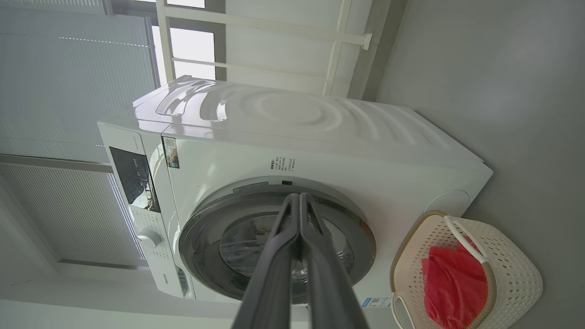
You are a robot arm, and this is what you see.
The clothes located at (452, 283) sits 40.2 cm from the camera.
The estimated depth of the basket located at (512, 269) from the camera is 33.3 cm.
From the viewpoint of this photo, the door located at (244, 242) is 58.2 cm away.
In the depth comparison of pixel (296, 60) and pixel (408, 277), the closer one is pixel (408, 277).
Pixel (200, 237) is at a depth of 48.9 cm.
